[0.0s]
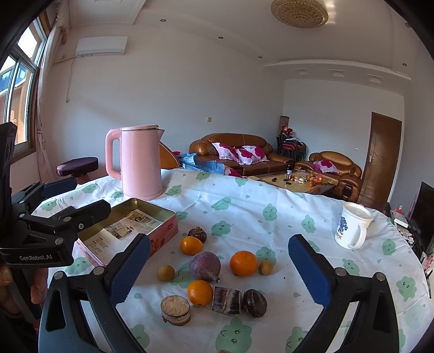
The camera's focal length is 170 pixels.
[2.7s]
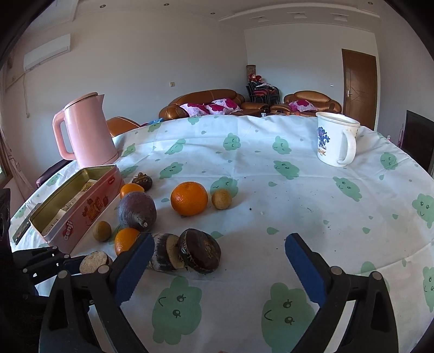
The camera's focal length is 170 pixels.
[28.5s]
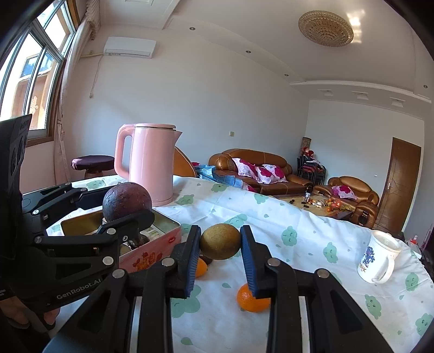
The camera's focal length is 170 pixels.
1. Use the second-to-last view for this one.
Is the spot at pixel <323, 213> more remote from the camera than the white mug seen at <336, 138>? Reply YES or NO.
NO
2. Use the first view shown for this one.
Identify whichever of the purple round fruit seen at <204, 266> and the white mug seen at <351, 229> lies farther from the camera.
the white mug
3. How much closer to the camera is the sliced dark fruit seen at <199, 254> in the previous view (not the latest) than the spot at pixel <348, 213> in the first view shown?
0.6 ft
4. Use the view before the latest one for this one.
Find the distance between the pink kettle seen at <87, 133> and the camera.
roughly 1.1 ft
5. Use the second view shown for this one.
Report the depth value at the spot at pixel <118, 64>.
roughly 5.4 ft
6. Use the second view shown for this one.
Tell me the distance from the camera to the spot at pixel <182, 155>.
roughly 1.3 ft
